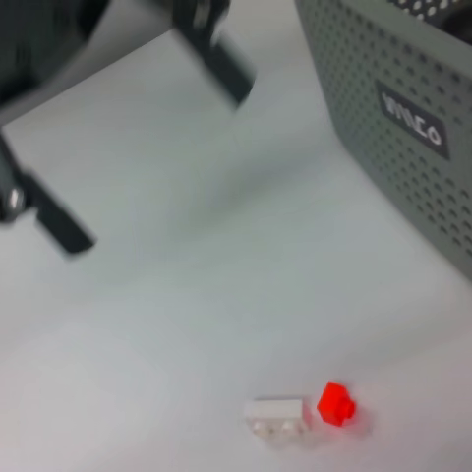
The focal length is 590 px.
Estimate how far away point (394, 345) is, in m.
0.315
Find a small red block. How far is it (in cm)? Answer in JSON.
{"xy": [336, 407], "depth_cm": 29.3}
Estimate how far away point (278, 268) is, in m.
0.381
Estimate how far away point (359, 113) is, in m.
0.339
